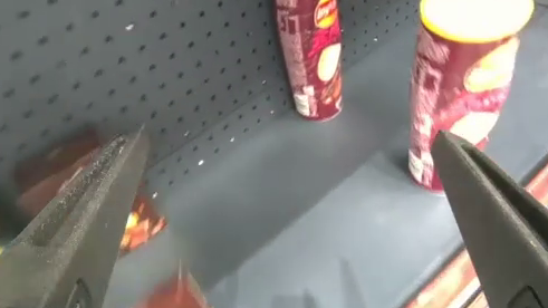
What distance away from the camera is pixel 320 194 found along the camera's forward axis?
0.43m

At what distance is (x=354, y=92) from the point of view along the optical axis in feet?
1.79

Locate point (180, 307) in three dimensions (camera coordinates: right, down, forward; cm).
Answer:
(-5.2, 8.6, 20.0)

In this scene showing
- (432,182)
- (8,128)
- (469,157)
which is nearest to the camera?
(469,157)

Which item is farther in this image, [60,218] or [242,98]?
[242,98]

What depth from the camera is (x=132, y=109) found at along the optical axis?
0.39 m

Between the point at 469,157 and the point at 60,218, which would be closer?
the point at 60,218

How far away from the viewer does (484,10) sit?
0.843 feet

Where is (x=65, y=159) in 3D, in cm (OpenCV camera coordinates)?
(-19.5, 0.5, 33.2)

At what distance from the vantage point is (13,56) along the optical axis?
11.94 inches

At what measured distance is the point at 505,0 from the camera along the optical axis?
0.26 meters

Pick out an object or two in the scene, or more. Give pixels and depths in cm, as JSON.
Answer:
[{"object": "pegboard", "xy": [228, 39], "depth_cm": 42.5}]

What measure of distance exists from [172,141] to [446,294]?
340 mm

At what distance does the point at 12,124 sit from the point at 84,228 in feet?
1.08

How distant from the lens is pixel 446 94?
0.970 ft

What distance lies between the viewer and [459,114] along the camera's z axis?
1.019ft

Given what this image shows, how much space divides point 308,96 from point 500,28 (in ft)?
0.84

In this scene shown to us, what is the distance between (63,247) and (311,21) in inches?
14.99
